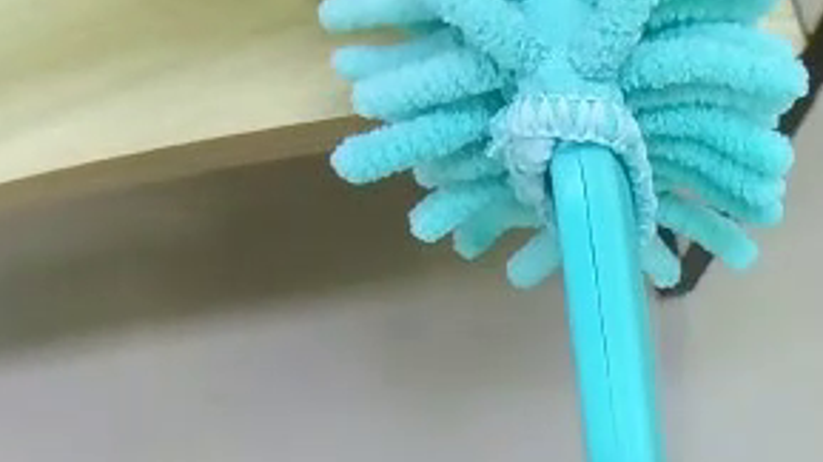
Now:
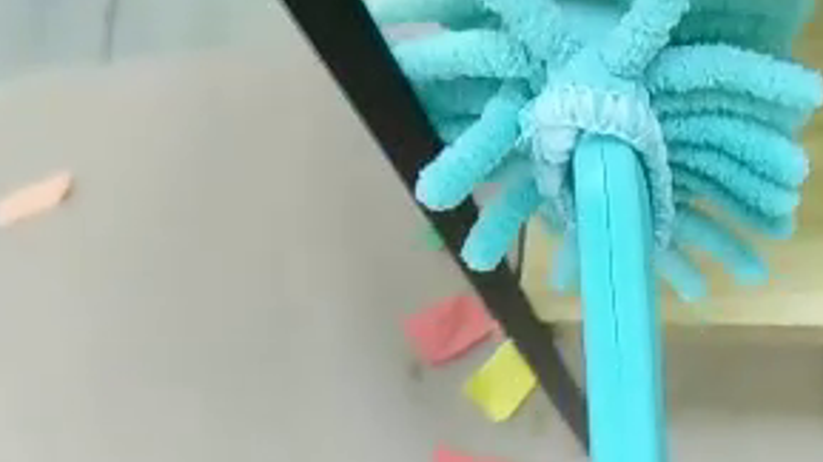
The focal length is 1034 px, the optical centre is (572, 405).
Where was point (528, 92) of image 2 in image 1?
moved
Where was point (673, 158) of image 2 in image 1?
moved
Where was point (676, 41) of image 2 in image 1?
moved
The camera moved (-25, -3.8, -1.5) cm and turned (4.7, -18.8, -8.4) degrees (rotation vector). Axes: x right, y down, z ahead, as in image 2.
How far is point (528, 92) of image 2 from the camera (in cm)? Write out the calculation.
In image 1: it moved, so can't triangulate
Depth ≈ 13.9 cm
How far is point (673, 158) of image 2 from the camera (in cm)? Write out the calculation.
In image 1: it moved, so can't triangulate
Depth ≈ 14.3 cm
